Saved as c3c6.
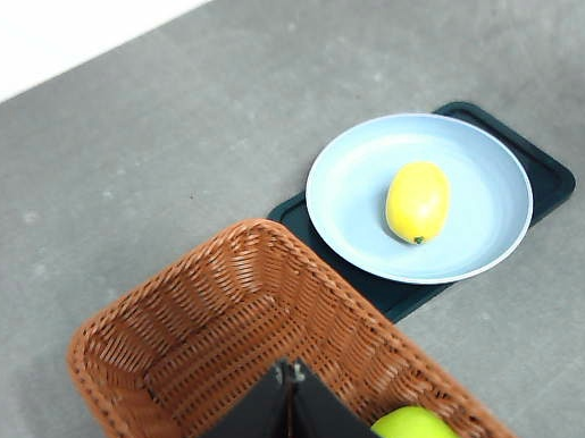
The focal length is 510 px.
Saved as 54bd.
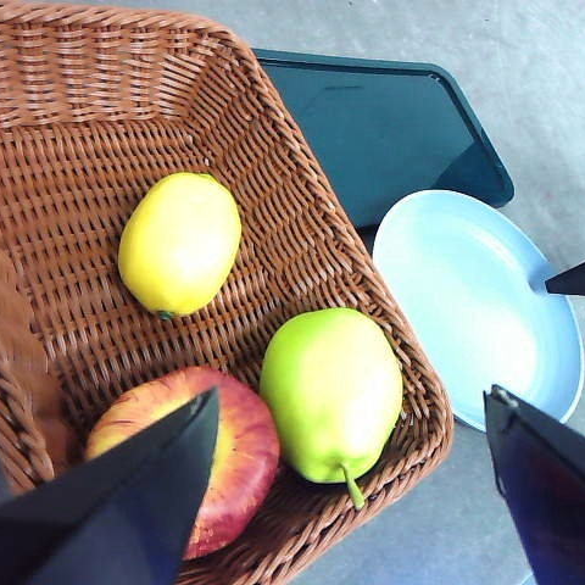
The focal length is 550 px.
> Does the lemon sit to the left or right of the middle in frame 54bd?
Left
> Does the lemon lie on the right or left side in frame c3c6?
Right
